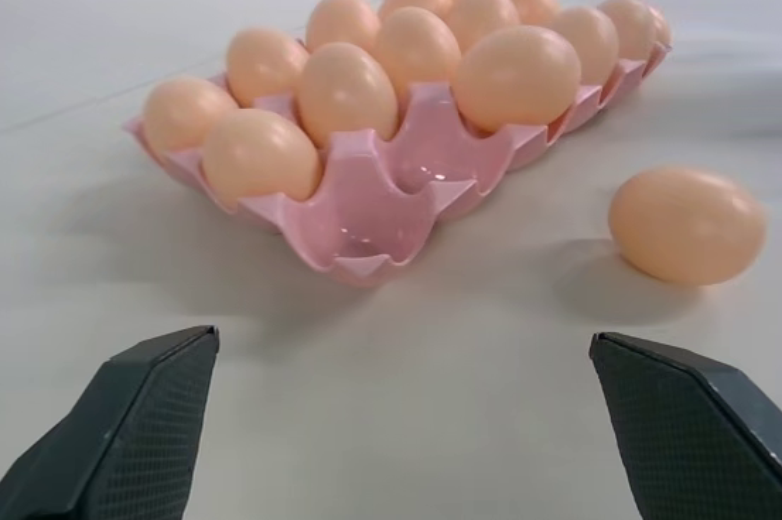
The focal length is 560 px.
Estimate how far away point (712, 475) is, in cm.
6.8
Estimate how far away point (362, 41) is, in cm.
23.3
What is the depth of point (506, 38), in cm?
19.9
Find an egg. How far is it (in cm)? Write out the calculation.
Location: (686, 225)
Edge pixels: (671, 281), (702, 171)
Size in the image = sqrt((702 - 671)^2 + (281 - 171)^2) = 114 px
Physical size ≈ 3.6 cm
Distance from the camera = focal length * physical size / size in the image = 560 * 3.6 / 114 = 17.7 cm
